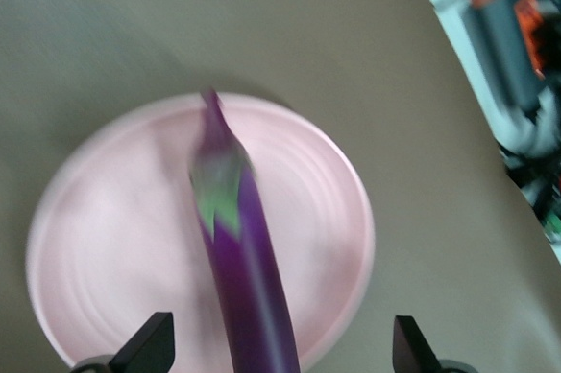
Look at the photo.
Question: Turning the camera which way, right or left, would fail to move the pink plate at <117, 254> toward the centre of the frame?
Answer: Right.

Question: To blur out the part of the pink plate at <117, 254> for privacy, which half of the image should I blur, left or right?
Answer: Left.

